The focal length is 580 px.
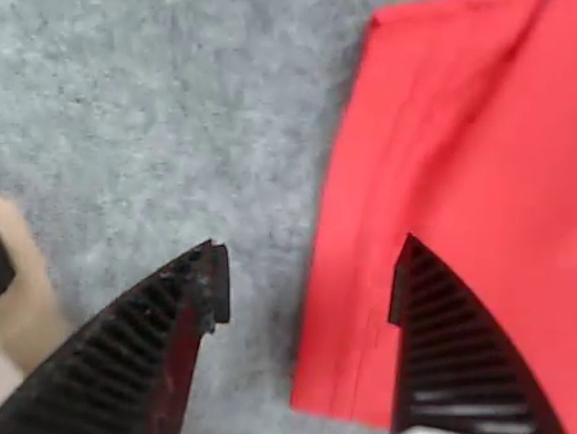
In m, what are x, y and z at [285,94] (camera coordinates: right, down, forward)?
(-0.001, -0.027, 0.128)

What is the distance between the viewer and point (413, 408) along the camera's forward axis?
0.284ft

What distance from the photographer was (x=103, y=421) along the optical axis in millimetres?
84

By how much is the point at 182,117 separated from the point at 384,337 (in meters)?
0.082

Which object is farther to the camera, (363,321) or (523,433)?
(363,321)

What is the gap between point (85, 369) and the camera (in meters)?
0.092

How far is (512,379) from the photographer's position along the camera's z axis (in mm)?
92

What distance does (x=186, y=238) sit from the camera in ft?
0.476

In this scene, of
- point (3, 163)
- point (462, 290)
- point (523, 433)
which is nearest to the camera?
point (523, 433)

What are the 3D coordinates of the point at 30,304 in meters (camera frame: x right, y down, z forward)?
(-0.070, 0.024, 0.155)

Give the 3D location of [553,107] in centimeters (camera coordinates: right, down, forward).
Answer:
(5.8, -2.4, 13.3)

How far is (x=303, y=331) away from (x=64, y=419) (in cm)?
8.5

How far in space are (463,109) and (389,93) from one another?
17 mm

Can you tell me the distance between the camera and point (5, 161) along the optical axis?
0.132 metres

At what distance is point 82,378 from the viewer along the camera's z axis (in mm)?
91

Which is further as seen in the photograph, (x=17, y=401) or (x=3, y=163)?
(x=3, y=163)

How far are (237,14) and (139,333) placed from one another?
0.067 meters

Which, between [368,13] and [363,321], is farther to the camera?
[363,321]

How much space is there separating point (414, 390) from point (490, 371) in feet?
0.042

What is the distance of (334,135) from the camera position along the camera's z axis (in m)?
0.134

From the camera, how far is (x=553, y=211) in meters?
0.146

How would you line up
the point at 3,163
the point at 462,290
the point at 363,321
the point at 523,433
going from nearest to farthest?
the point at 523,433
the point at 462,290
the point at 3,163
the point at 363,321
